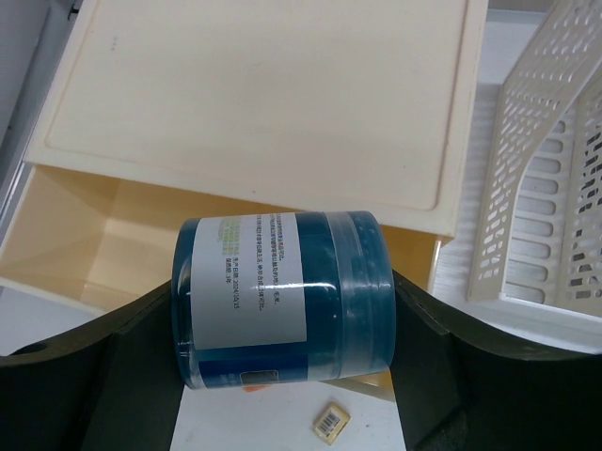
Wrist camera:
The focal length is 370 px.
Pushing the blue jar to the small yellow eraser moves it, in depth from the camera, farther
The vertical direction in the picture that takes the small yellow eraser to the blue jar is up.
